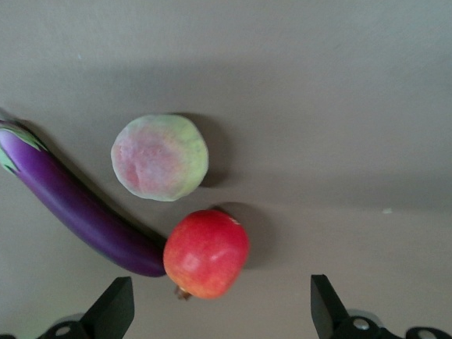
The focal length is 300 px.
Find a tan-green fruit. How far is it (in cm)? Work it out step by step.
Position in the image: (159, 157)
Opposite edges: (111, 158), (208, 158)
Apparent size = 208 - 111 = 97 px
True size: about 7.7 cm
Depth = focal length * true size / apparent size = 300 * 7.7 / 97 = 23.8 cm
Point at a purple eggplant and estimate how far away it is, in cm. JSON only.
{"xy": [76, 209], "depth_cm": 30.1}
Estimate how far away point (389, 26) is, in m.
0.222
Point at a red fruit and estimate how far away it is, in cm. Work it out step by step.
Position in the image: (207, 252)
Opposite edges: (179, 287), (233, 218)
Apparent size = sqrt((233 - 179)^2 + (287 - 218)^2) = 88 px
True size: about 7.6 cm
Depth = focal length * true size / apparent size = 300 * 7.6 / 88 = 25.9 cm
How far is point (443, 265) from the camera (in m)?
0.287
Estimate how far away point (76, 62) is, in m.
0.271
